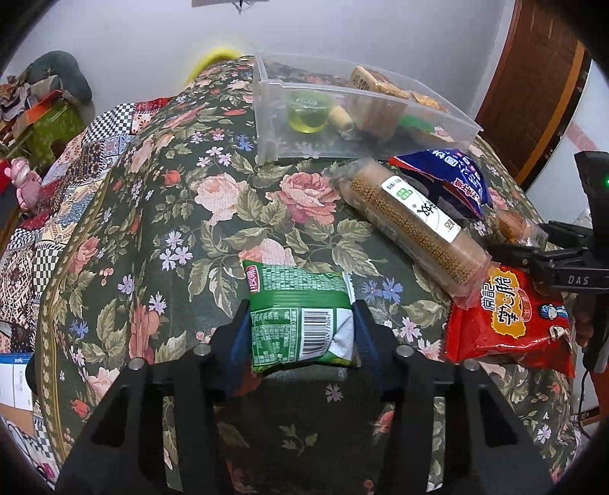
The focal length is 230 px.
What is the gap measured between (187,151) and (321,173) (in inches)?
5.07

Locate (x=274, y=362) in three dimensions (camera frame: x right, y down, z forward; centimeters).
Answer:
(-1.4, 5.1, 9.4)

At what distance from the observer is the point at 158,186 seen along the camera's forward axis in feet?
0.54

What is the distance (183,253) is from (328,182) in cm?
12.4

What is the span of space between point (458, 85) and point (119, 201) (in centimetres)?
226.0

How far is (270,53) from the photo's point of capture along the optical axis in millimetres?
216

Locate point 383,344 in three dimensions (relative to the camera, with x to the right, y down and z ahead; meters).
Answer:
(0.030, 0.039, 0.082)

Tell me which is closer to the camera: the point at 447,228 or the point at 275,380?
the point at 275,380

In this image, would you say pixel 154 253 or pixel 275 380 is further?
pixel 154 253

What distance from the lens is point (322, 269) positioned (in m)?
0.14

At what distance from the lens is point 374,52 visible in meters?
1.07

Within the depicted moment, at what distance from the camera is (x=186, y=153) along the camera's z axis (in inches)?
7.36

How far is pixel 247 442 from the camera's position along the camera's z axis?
76 millimetres

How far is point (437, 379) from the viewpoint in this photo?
6.1 centimetres

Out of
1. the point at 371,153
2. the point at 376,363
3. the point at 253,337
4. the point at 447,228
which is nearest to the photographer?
the point at 376,363

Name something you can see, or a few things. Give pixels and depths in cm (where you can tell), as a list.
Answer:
- long biscuit tube [411,225]: 13.5 cm
- clear plastic bin [324,145]
- green snack packet [297,305]: 10.1 cm
- wooden door [533,76]
- red packet [510,316]
- floral tablecloth [213,213]: 15.8 cm

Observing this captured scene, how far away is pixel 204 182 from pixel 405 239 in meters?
0.16

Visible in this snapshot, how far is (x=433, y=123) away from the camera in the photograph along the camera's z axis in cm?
18.4
